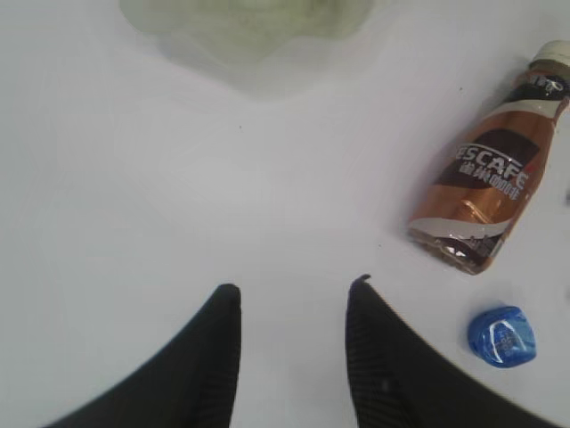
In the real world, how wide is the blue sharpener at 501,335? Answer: 1.7 inches
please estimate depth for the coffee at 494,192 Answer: 10.5 inches
